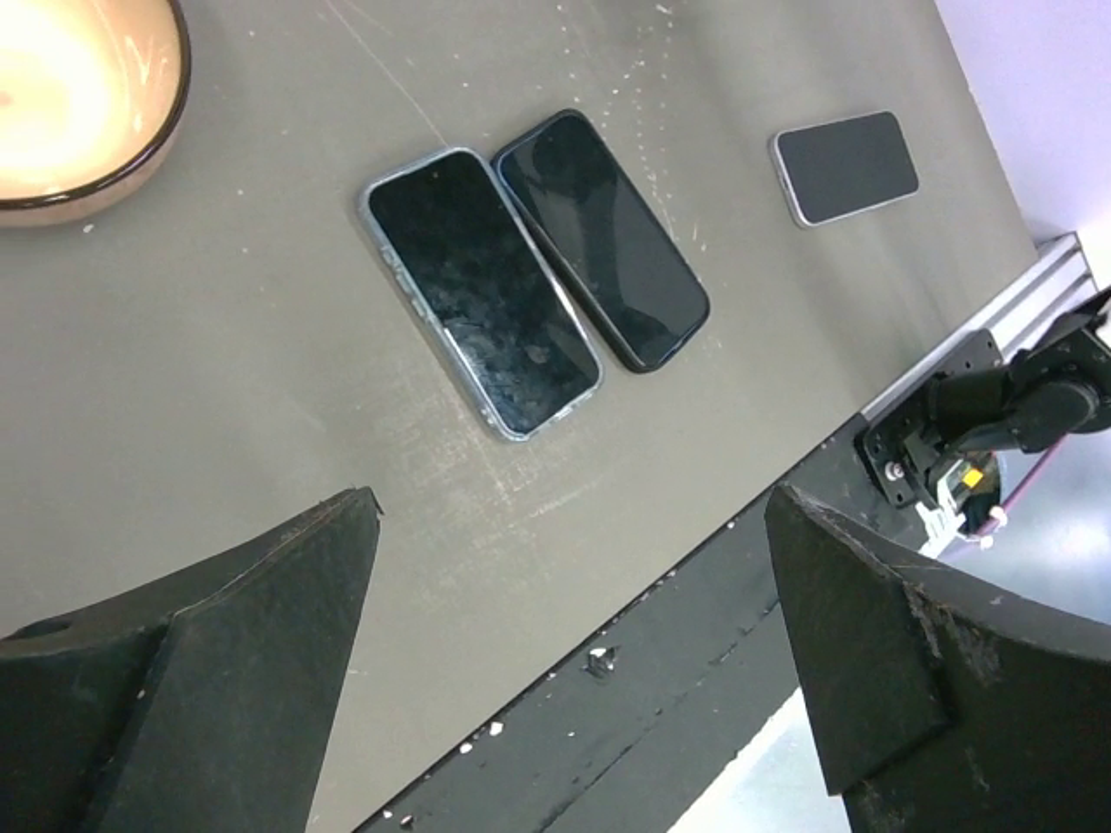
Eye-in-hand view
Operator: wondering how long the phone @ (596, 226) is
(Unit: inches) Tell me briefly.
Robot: The span of the phone @ (596, 226) along its longest direction is 5.9 inches.
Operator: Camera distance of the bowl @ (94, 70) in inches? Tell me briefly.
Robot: The camera sees the bowl @ (94, 70) at a depth of 10.7 inches.
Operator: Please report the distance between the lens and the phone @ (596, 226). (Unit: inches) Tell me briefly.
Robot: Measured from the camera, the phone @ (596, 226) is 15.4 inches away.
